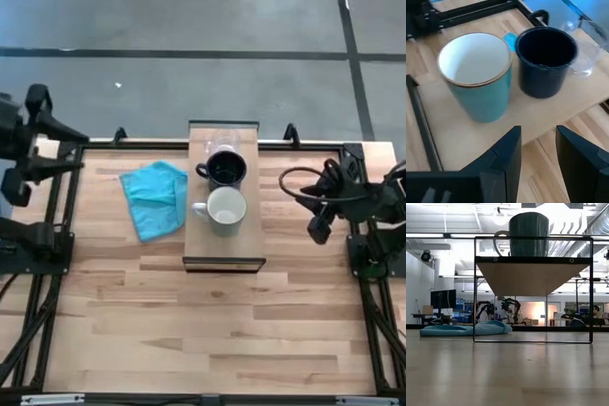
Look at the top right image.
<question>how far ahead of the gripper tips is the light blue mug at pixel (477, 76) along its axis
Use centimeters. Leave out the unit.</question>
<answer>12.4</answer>
<question>Required end-effector translation to the dark mug at pixel (546, 53) (centimeters)?</question>
<answer>right by 3.2, up by 1.9, forward by 26.1</answer>
<question>What left/right and up/down correction puts the light blue mug at pixel (477, 76) dead ahead of the jaws (centimeters)?</question>
<answer>left by 6.7, up by 0.7</answer>
